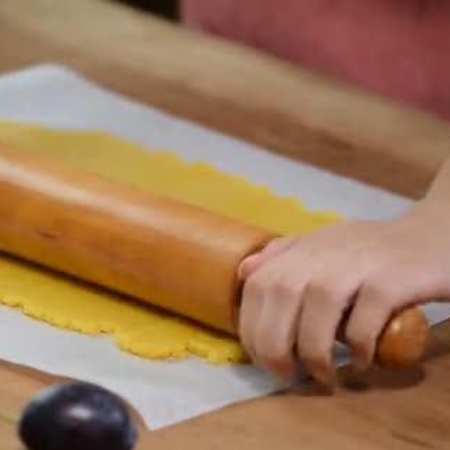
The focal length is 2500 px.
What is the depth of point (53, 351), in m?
1.21
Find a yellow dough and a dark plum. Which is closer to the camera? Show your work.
Yellow dough: at (51, 286), depth ≈ 127.9 cm
Dark plum: at (78, 429), depth ≈ 106.1 cm
Depths: 106.1 < 127.9
Closer to the camera: dark plum
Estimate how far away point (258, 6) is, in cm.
172.6
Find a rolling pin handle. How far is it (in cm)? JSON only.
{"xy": [404, 338], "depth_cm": 115.6}
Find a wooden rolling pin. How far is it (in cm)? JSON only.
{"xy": [60, 218], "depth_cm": 126.8}
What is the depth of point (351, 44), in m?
1.68
